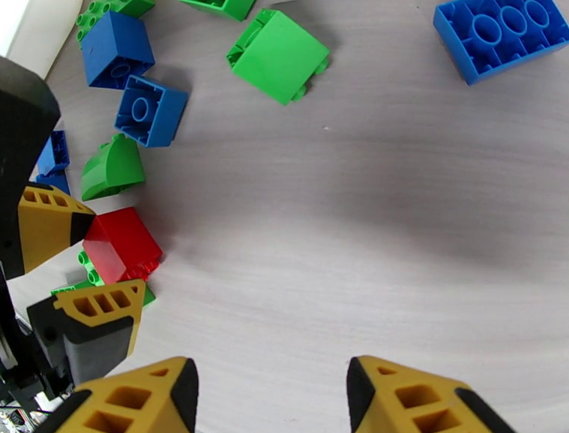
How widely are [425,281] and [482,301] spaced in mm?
32

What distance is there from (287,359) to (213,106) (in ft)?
0.47

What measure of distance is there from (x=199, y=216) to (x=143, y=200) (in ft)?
0.14

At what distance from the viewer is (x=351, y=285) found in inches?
5.68

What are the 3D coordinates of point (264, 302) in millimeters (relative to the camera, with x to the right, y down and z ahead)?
(-11, 46, 164)

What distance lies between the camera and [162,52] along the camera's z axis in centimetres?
15.6

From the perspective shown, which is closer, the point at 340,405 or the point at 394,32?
the point at 394,32

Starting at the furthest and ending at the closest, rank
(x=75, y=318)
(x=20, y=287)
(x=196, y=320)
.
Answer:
1. (x=20, y=287)
2. (x=196, y=320)
3. (x=75, y=318)

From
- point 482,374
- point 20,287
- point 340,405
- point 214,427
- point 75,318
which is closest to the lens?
point 75,318

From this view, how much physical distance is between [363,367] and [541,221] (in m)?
0.10

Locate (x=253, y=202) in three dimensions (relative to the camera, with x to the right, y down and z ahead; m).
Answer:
(-0.015, -0.007, 0.154)

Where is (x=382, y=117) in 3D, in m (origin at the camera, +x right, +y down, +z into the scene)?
(0.041, -0.042, 0.124)

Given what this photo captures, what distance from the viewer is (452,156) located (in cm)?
11.6

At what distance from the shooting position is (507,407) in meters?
0.12

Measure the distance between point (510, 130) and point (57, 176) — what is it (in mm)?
301

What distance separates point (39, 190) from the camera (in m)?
0.14

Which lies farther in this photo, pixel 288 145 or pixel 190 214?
pixel 190 214

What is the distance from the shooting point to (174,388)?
70 millimetres

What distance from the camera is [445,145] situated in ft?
0.38

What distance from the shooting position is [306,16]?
125mm

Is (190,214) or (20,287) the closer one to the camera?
(190,214)

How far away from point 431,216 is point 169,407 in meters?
0.12

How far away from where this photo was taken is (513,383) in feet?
0.39
